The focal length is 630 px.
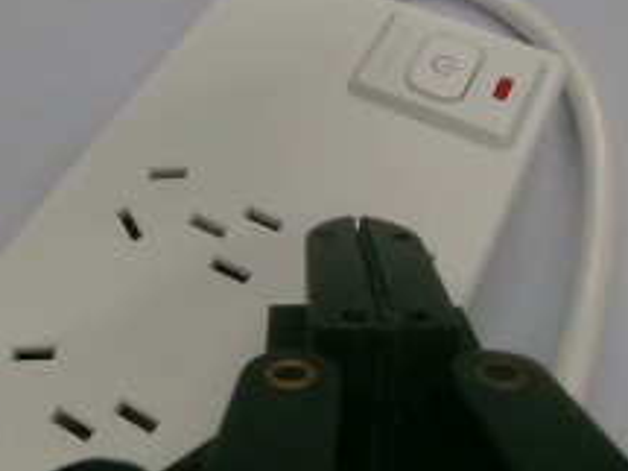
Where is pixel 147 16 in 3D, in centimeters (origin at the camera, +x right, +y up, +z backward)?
(-5.1, 6.7, -19.1)

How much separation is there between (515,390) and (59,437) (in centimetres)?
7.6

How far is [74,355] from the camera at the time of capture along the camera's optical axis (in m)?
0.112

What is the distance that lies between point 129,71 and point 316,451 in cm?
14.7

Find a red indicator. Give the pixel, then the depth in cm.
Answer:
(503,92), 14.2 cm

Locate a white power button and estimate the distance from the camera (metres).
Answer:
[445,68], 0.144 metres

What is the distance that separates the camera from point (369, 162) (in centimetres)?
13.4

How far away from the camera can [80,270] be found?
0.397 ft

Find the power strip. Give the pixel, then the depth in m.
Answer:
(153, 267), 0.121 m

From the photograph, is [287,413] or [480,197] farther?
[480,197]

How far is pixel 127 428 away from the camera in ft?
0.349

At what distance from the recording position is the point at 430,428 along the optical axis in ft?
0.257

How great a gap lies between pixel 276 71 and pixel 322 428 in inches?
4.00

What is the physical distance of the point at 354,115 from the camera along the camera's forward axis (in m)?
0.140

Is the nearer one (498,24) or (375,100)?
(375,100)

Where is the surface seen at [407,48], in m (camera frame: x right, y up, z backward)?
(0.021, 0.043, -0.148)

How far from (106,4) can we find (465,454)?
177mm

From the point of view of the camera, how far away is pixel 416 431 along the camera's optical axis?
3.09 inches

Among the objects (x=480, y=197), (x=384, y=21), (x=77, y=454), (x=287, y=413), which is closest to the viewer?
(x=287, y=413)

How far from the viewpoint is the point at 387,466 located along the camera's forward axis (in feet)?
0.259
